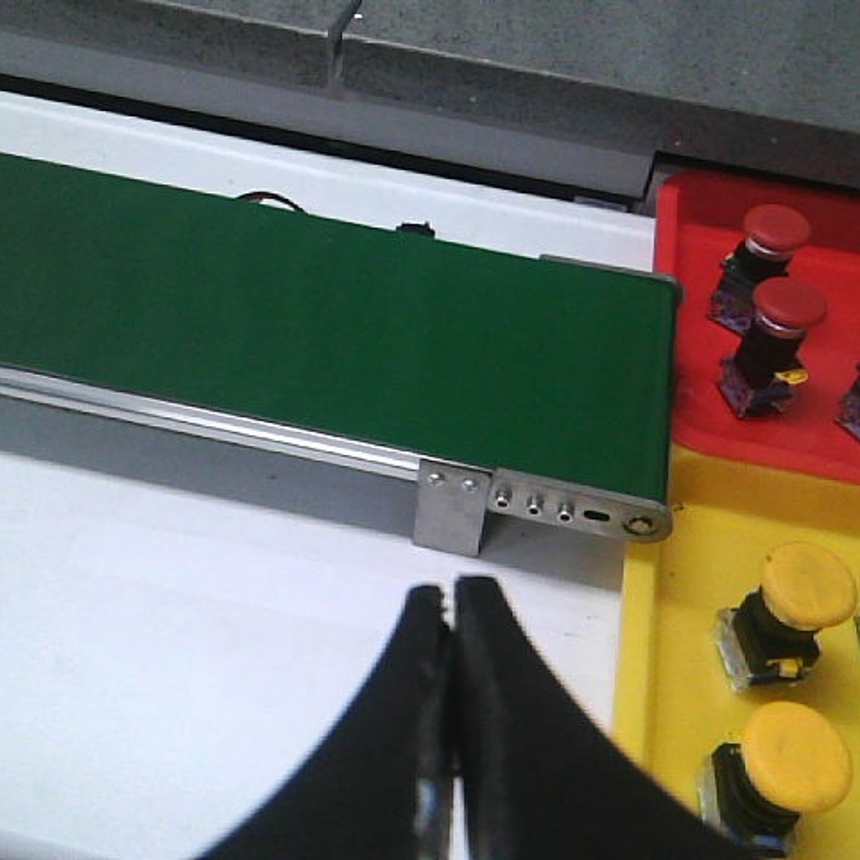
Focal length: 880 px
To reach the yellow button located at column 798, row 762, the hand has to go right.
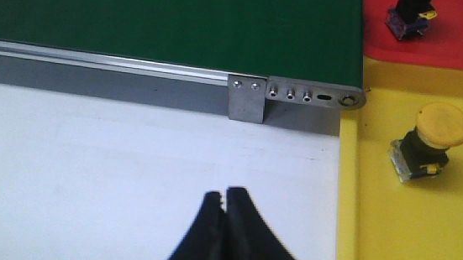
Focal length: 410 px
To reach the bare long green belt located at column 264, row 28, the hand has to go right.
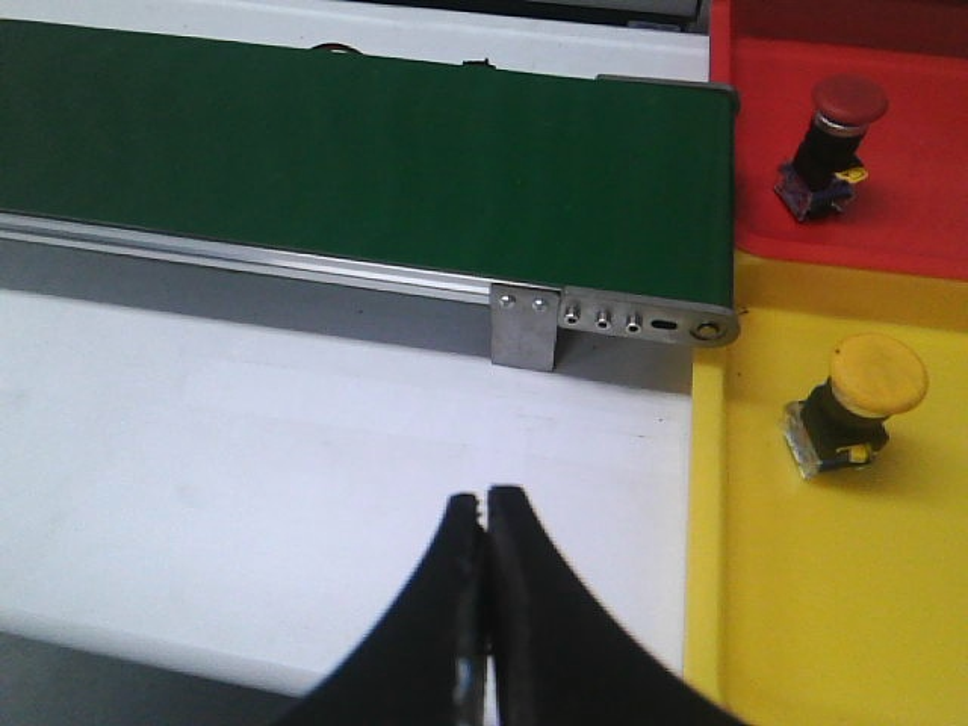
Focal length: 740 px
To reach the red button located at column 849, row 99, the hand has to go right.
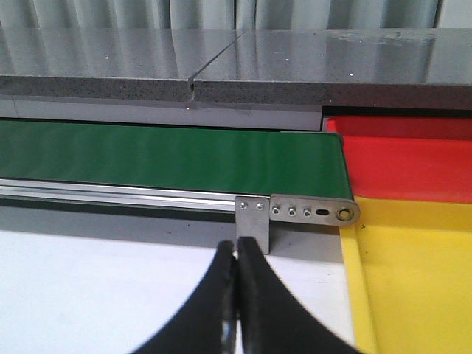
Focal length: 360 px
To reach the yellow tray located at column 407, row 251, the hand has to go right.
